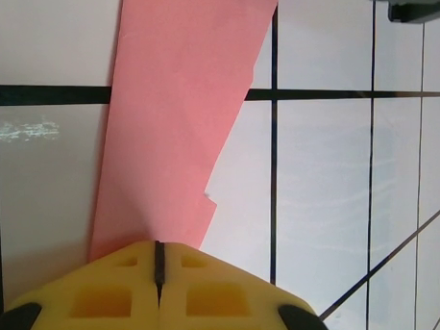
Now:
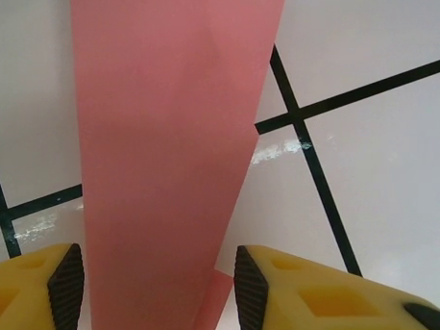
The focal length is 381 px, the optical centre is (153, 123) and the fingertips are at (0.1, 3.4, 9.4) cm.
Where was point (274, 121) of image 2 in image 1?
[263, 92]
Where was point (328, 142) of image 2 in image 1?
[288, 129]
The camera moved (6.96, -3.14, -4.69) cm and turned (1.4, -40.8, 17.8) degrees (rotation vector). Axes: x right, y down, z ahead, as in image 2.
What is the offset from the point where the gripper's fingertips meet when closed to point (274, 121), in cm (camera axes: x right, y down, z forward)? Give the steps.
Match in image 1: (263, 92)
Lens distortion: small
Corrected for the turn = (263, 92) rotated by (-1.4, 40.8, -17.8) degrees = (694, -36)
Parallax in x = 694 − 274 = 420 px
Pixels from centre = 694 − 153 = 541 px
Depth = (focal length × move right − pixels from centre × move ahead) ÷ parallax = (381 × 6.96 − 541 × (-4.69)) ÷ 420 = (2651.76 − (-2537.29)) ÷ 420 = 5189.05 ÷ 420 = 12.4 cm
Right of the camera = (x − centre x) × depth ÷ focal length = (274 − 153) × 12.4 ÷ 381 = 3.9 cm
Down from the camera = (y − centre y) × depth ÷ focal length = (121 − 123) × 12.4 ÷ 381 = -0.1 cm
From the fingertips = (right, down, depth) − fingertips = (3.9, -0.1, 12.4) − (0.1, 3.4, 9.4) = (3.8, -3.5, 3.0) cm
Would the fingertips close on that exact spot? no
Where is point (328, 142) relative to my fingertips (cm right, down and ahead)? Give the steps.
Match in image 1: (288, 129)
Lens distortion: small
Corrected for the turn = (288, 129) rotated by (-1.4, 40.8, -17.8) degrees = (802, 1)
Parallax in x = 802 − 328 = 474 px
Pixels from centre = 802 − 153 = 649 px
Depth = (focal length × move right − pixels from centre × move ahead) ÷ parallax = (381 × 6.96 − 649 × (-4.69)) ÷ 474 = (2651.76 − (-3043.81)) ÷ 474 = 5695.57 ÷ 474 = 12.0 cm
Right of the camera = (x − centre x) × depth ÷ focal length = (328 − 153) × 12.0 ÷ 381 = 5.5 cm
Down from the camera = (y − centre y) × depth ÷ focal length = (142 − 123) × 12.0 ÷ 381 = 0.6 cm
From the fingertips = (right, down, depth) − fingertips = (5.5, 0.6, 12.0) − (0.1, 3.4, 9.4) = (5.4, -2.8, 2.6) cm
Would the fingertips close on that exact spot? no
